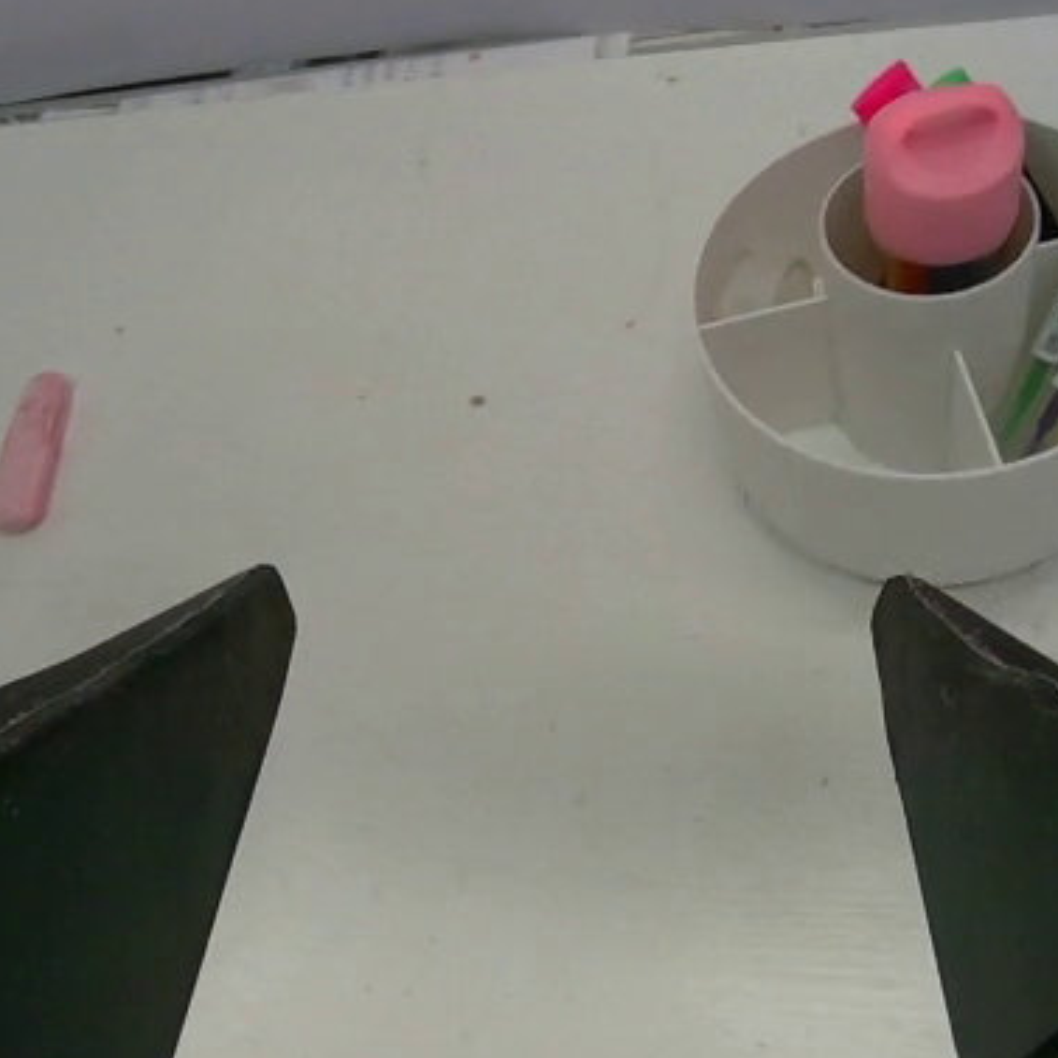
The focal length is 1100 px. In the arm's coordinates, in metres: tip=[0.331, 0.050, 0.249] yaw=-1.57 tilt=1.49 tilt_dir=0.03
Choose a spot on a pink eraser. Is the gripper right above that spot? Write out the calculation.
Pink eraser: pixel (18, 498)
Where the gripper would land: (778, 950)
Error right in the picture: about -0.331 m
Error up in the picture: about 0.199 m
Picture right, in the arm's axes = (cos(yaw), sin(yaw)) = (cos(-1.57), sin(-1.57)) = (0.001, -1.000)
Picture up, in the arm's axes = (-sin(yaw), cos(yaw)) = (1.000, 0.001)
Move = error right * picture right + error up * picture up = -0.331 * (0.001, -1.000) + 0.199 * (1.000, 0.001) = (0.199, 0.331) m
Goal = tip + move = (0.331, 0.050) + (0.199, 0.331) = (0.530, 0.381) m
Length of the move = sqrt(0.199^2 + 0.331^2) = 0.386 m
Lined up (within 0.02 m)? 0.386 >= 0.02, so no
